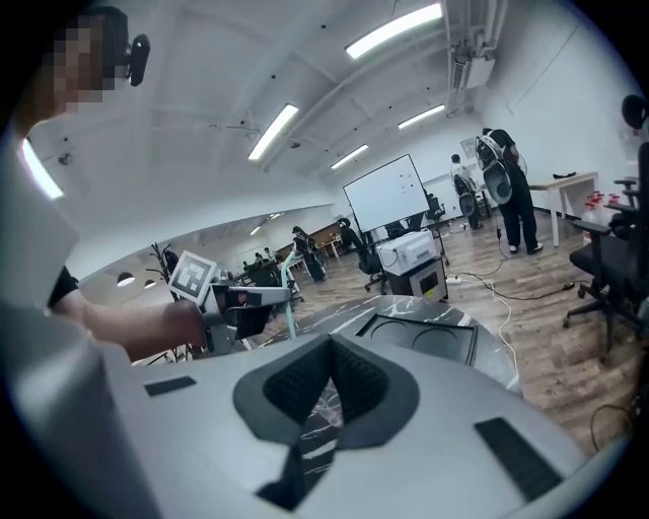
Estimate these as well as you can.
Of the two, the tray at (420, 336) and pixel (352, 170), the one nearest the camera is the tray at (420, 336).
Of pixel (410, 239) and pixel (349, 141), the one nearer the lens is pixel (410, 239).
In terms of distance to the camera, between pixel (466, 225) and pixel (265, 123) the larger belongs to pixel (466, 225).
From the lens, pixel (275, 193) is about 3.9 m away.
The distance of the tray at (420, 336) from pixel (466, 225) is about 4.5 m.
